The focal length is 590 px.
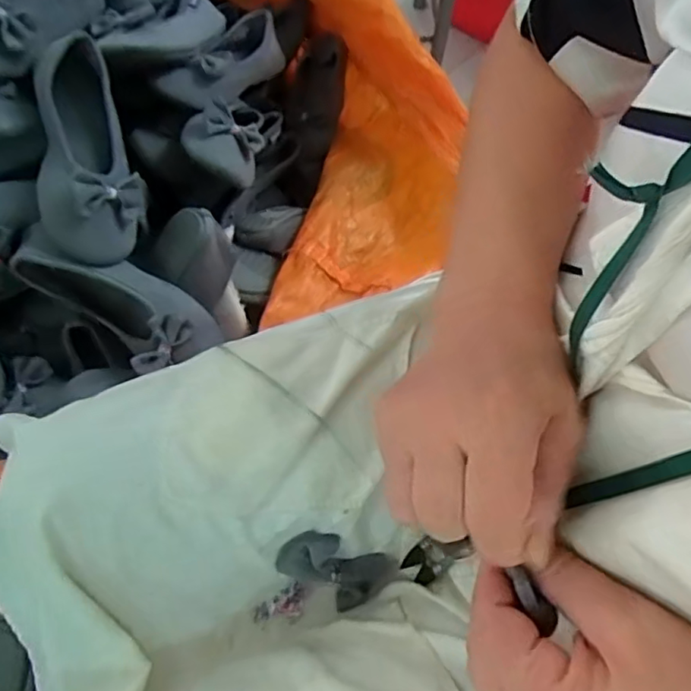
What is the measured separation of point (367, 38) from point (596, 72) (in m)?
0.63

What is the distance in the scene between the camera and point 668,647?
8.49 inches

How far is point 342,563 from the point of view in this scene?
1.307 ft

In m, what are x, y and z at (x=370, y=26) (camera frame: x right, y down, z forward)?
(0.035, -0.451, 0.828)

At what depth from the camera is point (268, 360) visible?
38.0cm

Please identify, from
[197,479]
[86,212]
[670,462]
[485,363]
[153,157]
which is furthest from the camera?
[153,157]

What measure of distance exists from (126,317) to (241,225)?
19.9 cm

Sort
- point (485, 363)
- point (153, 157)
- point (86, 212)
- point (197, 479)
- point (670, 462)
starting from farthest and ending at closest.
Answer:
1. point (153, 157)
2. point (86, 212)
3. point (197, 479)
4. point (485, 363)
5. point (670, 462)

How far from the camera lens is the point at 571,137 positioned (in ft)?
1.04

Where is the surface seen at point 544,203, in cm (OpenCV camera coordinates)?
(10.8, -7.6, 31.6)

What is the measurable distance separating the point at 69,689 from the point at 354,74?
35.54 inches

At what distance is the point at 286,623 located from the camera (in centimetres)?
39.1

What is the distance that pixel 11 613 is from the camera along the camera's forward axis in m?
0.39

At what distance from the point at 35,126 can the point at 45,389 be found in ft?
0.92

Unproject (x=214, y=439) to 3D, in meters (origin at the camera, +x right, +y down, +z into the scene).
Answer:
(-0.077, 0.055, 0.342)

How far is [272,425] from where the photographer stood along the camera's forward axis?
13.77 inches

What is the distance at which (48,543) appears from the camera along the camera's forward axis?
1.088 ft

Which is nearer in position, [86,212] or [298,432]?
[298,432]

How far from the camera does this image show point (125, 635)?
1.153 feet

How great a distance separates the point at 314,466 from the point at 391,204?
53.4 cm

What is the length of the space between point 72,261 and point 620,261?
1.778 feet

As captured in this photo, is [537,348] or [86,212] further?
[86,212]

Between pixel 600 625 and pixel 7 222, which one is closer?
pixel 600 625
